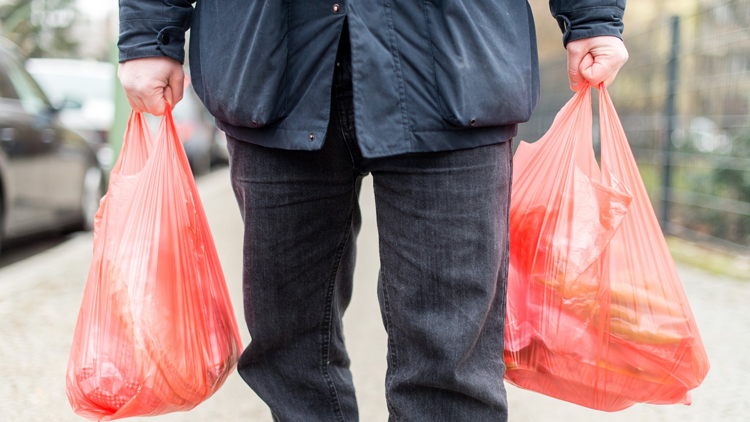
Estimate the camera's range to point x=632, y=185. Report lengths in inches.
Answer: Approximately 54.9 inches
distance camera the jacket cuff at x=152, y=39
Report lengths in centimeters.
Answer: Approximately 134.4 centimeters
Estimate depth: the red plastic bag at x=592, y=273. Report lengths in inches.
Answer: Approximately 52.8 inches
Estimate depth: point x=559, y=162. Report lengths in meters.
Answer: Approximately 1.401 meters
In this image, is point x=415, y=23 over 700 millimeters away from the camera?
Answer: Yes
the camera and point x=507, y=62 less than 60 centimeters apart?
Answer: No
